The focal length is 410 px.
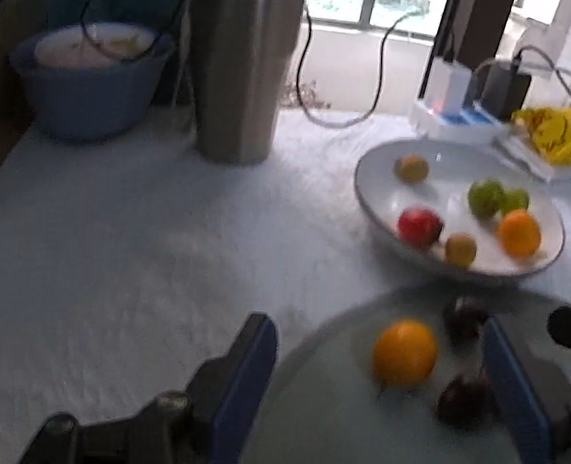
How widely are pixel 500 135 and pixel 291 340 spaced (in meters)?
0.371

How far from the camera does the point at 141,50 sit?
36.3 centimetres

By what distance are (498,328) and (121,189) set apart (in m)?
0.286

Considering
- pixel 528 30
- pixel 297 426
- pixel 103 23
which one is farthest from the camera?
pixel 528 30

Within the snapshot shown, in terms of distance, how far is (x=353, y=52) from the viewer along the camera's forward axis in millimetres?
1767

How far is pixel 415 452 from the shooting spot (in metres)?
0.171

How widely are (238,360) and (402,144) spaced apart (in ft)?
0.995

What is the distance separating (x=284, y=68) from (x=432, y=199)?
0.165m

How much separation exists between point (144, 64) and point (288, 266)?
0.202 meters

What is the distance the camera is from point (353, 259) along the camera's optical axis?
0.910ft

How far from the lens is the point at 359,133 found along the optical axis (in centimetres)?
42.1

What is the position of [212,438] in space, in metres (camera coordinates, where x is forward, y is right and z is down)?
(0.074, -0.016, 0.040)

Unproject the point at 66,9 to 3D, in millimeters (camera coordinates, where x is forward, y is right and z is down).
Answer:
(380, -272, -247)

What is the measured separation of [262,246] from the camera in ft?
0.913

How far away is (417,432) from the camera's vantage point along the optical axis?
0.179m

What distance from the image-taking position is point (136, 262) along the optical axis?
0.829 ft

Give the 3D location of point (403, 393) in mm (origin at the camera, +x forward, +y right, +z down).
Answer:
(197, 58, 85)

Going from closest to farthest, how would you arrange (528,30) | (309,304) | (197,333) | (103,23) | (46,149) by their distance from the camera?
1. (197,333)
2. (309,304)
3. (46,149)
4. (103,23)
5. (528,30)

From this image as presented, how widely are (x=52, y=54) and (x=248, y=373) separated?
0.342 metres

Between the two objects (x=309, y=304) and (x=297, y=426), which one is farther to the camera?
(x=309, y=304)

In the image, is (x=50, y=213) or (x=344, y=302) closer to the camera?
(x=344, y=302)

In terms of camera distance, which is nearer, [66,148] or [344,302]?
[344,302]

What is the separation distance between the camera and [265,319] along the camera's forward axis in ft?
0.381
